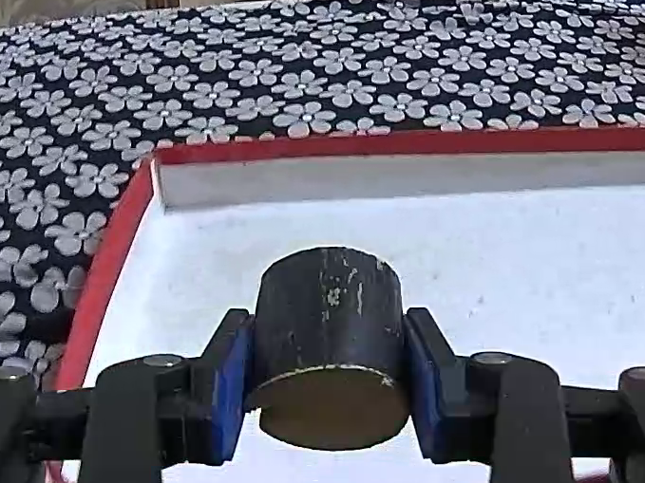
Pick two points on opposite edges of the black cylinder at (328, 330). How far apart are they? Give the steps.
Physical size: about 4.3 cm
Opposite edges: (328, 246), (328, 451)
Size in pixels = 451 - 246 = 205 px
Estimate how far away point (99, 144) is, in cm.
43.4
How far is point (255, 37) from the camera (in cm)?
58.1
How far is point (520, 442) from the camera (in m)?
0.078
